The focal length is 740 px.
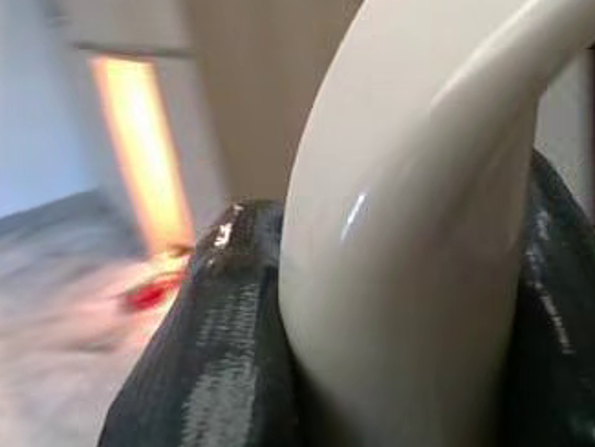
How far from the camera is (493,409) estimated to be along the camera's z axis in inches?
2.57

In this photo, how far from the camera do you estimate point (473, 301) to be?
0.191 ft

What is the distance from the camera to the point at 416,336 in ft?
0.196

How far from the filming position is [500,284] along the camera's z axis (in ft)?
0.193

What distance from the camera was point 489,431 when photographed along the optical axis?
6.7 centimetres

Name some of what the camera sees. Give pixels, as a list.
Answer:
- dustpan handle [432,255]
